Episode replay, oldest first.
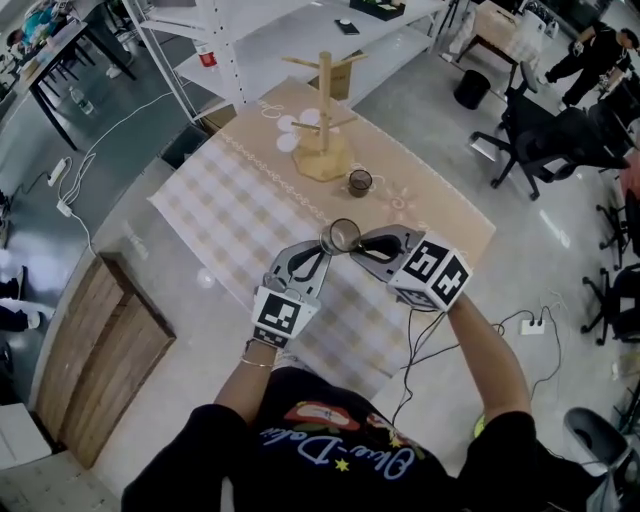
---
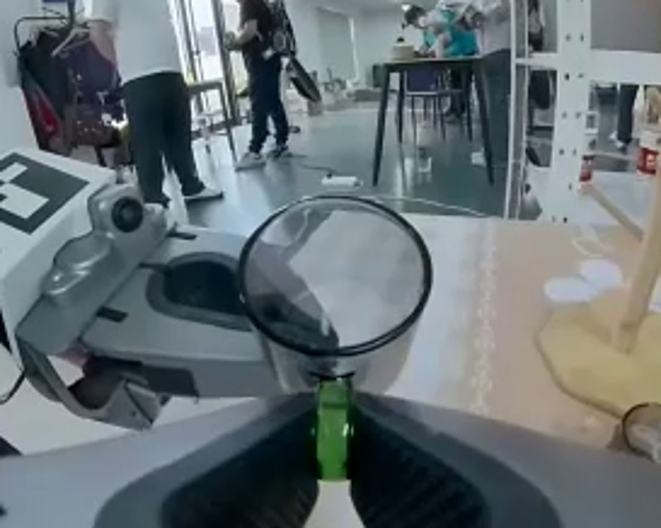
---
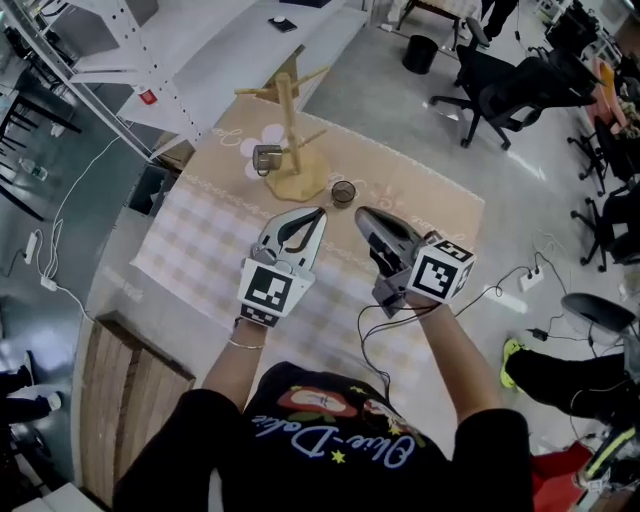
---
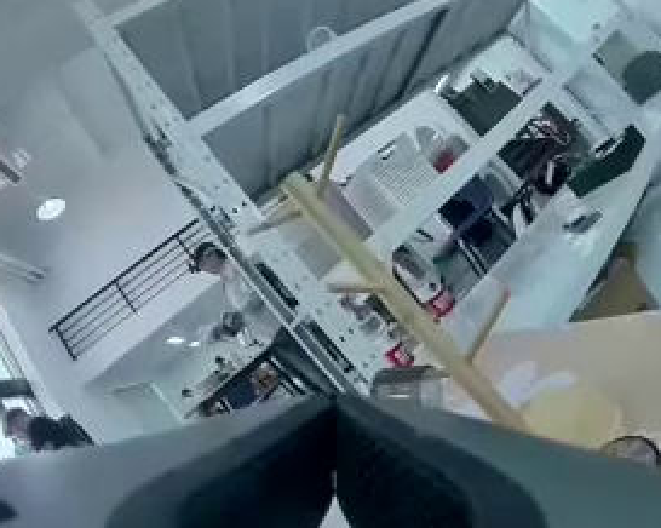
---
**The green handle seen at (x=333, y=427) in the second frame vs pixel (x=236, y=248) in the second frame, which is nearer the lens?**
the green handle seen at (x=333, y=427) in the second frame

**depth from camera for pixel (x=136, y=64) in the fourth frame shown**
0.693m

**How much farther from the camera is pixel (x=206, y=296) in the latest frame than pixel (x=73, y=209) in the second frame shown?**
5.865m

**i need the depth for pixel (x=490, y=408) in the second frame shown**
0.282m

